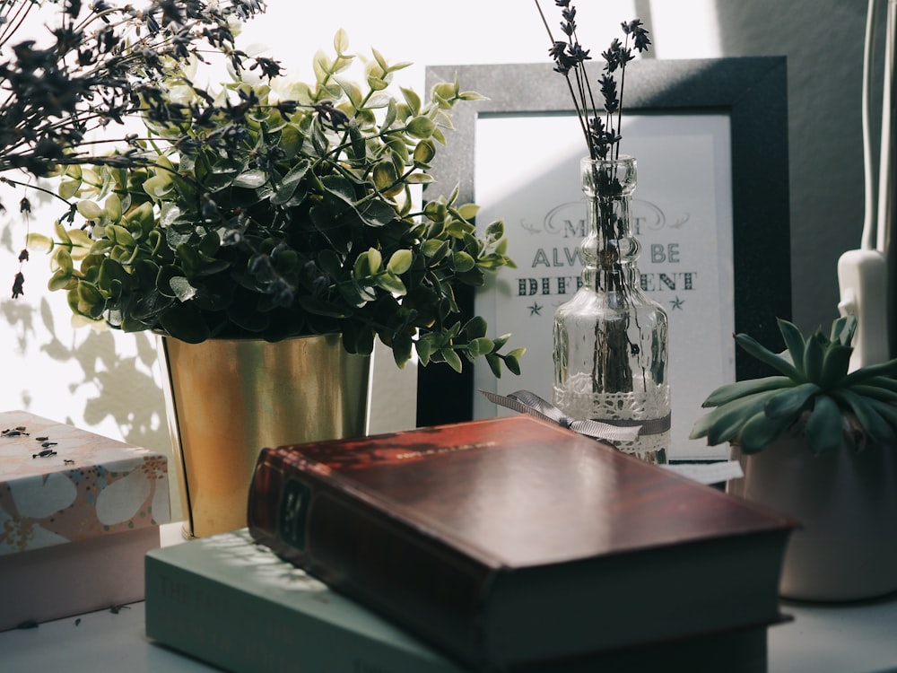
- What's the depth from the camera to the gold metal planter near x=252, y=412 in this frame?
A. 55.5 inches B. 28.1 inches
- B.
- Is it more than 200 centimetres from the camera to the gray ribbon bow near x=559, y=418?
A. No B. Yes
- A.
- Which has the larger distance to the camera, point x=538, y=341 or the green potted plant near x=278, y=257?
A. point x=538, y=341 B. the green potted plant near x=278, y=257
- A.
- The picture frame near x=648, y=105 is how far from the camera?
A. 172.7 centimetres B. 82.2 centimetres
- B.
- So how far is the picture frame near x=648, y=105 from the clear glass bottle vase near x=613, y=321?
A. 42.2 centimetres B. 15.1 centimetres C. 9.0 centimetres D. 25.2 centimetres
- B.
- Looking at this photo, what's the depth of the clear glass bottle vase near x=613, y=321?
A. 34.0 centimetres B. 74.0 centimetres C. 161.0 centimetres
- B.
